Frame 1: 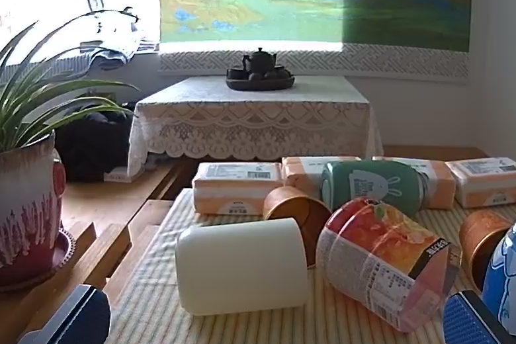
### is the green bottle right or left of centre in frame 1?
right

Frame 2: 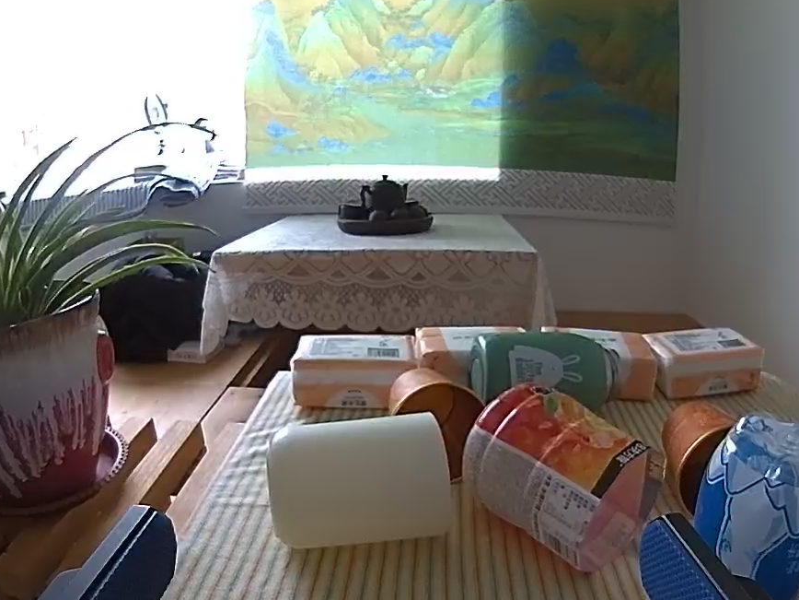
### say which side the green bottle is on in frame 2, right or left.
right

